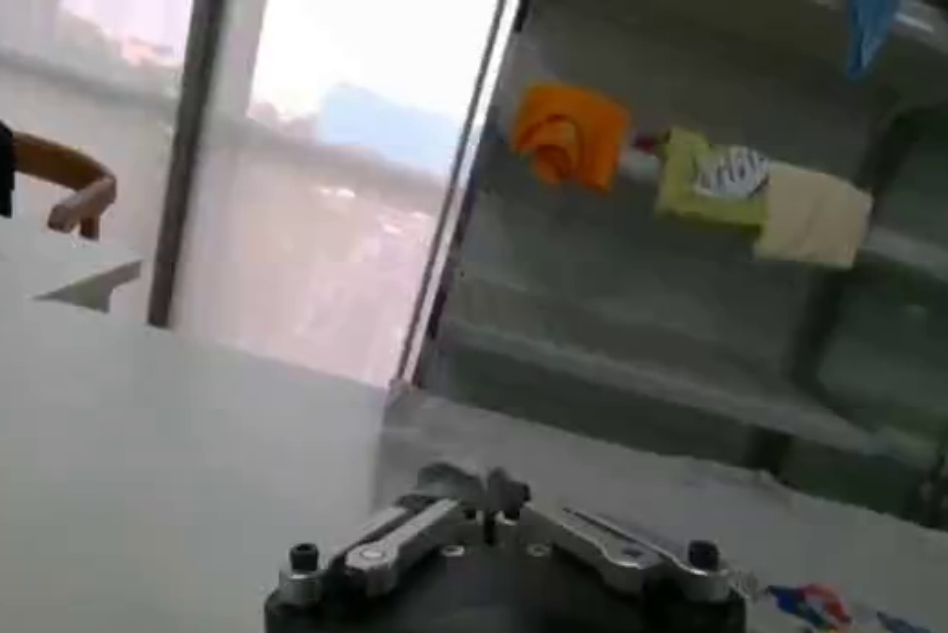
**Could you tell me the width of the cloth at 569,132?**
175mm

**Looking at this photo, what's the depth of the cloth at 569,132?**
970mm

